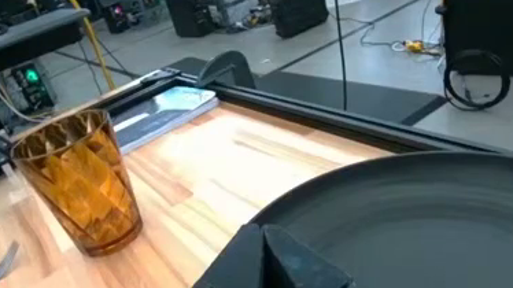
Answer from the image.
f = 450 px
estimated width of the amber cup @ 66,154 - 7.5 cm
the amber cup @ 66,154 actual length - 12.8 cm
